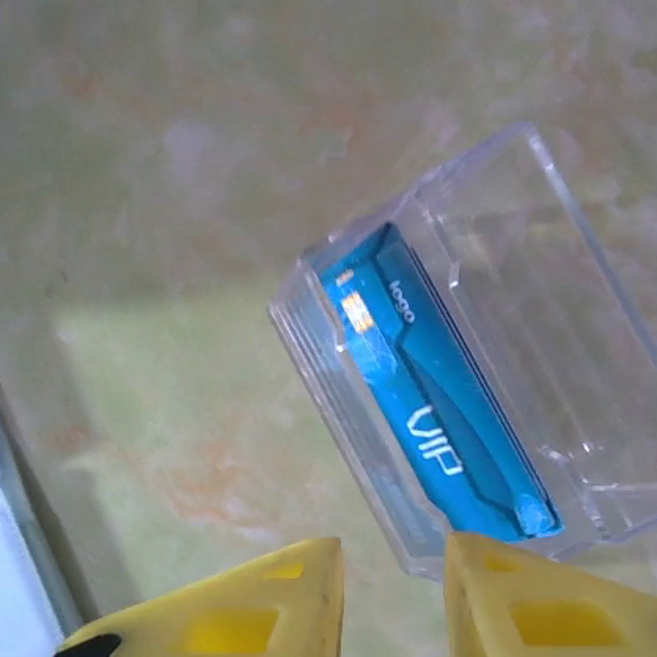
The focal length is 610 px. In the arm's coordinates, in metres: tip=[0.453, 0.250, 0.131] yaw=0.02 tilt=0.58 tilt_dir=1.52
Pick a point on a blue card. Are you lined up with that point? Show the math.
Blue card: pixel (426, 403)
Going straight down, the gripper lands at: (377, 485)
Error right in the picture ~ 0.013 m
Error up in the picture ~ 0.026 m
Picture right, in the arm's axes = (cos(yaw), sin(yaw)) = (cos(0.02), sin(0.02)) = (1.000, 0.020)
Picture up, in the arm's axes = (-sin(yaw), cos(yaw)) = (-0.020, 1.000)
Move = error right * picture right + error up * picture up = 0.013 * (1.000, 0.020) + 0.026 * (-0.020, 1.000) = (0.012, 0.026) m
Goal = tip + move = (0.453, 0.250) + (0.012, 0.026) = (0.465, 0.276) m
Length of the move = sqrt(0.012**2 + 0.026**2) = 0.029 m
Lined up (within 0.02 m)? 0.029 >= 0.02, so no
